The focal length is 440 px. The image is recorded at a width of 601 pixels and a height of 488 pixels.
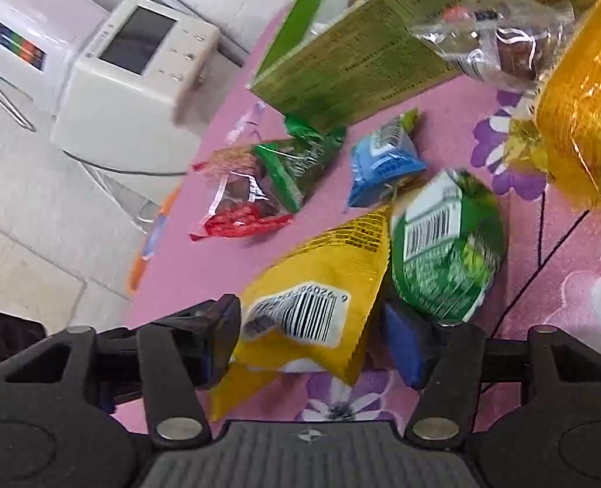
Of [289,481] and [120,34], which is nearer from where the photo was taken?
[289,481]

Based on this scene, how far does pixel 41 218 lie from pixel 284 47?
974 mm

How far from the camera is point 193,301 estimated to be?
386 mm

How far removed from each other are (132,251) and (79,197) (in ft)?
0.692

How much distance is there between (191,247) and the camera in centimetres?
46.6

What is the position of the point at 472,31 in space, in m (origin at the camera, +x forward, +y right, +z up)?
(0.147, 0.068, 0.083)

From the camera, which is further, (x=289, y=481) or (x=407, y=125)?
(x=407, y=125)

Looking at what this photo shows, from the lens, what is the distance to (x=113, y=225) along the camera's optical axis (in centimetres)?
112.8

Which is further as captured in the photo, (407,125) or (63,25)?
(63,25)

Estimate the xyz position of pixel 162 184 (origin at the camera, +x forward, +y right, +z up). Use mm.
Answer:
(1014, -334, 138)

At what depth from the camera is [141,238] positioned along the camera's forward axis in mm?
1169

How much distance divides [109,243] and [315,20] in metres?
0.962

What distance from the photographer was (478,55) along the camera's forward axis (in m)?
0.151

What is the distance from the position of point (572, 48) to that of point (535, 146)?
0.040 metres

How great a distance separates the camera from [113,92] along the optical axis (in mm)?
722

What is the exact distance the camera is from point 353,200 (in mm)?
222

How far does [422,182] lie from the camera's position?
0.699ft

